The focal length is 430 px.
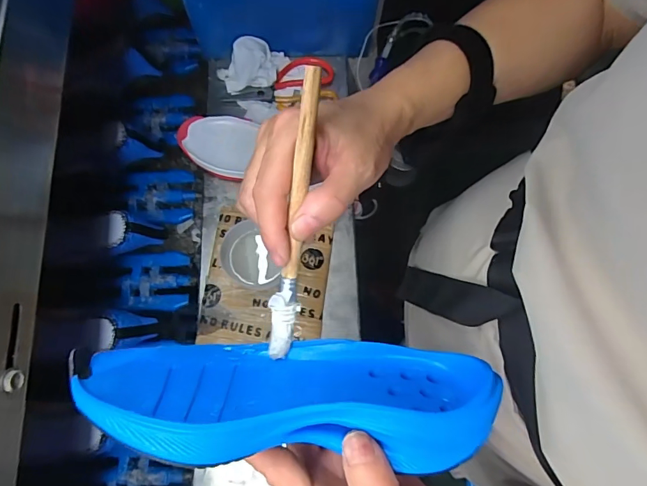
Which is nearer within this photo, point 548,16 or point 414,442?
point 414,442

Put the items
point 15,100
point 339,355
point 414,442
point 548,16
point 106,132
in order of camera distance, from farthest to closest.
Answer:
1. point 106,132
2. point 15,100
3. point 548,16
4. point 339,355
5. point 414,442

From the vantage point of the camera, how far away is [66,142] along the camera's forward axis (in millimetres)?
671

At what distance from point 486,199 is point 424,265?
0.080 m

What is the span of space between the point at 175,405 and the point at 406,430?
12.7cm

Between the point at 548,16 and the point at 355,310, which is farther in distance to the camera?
the point at 355,310

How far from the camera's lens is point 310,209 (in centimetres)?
25.0

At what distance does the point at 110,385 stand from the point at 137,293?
0.476 m

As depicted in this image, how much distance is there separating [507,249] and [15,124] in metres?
0.697

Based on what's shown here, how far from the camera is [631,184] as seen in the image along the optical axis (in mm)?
229

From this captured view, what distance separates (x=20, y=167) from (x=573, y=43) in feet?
2.378

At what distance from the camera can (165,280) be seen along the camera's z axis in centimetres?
67.6

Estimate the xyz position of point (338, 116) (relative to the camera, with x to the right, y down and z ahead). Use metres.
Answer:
(0.009, -0.078, 0.266)

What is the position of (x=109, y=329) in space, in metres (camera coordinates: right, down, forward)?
(-0.295, 0.119, 0.579)

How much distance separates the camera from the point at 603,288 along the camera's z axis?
0.231 meters

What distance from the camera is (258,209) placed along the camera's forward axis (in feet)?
0.820

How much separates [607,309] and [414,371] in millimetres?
116

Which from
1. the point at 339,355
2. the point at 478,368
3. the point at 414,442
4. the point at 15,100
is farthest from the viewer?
the point at 15,100

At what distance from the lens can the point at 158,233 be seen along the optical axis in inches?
26.03

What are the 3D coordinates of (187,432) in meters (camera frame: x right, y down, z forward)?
(-0.069, 0.096, 0.214)

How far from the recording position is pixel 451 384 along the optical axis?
0.271m

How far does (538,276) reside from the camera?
0.261 metres

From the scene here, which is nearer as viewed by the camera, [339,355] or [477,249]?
[339,355]
